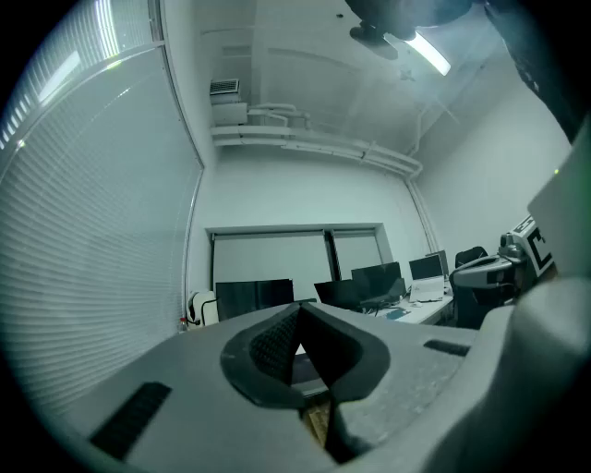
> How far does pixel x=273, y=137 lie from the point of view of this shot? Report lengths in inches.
63.4 in
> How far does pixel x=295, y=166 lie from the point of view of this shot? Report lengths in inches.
72.6 in
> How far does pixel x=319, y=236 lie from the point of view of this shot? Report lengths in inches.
66.4 in
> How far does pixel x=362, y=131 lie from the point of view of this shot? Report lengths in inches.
80.8 in
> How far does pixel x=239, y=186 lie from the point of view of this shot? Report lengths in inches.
62.1 in
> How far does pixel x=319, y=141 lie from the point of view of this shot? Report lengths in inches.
68.2 in
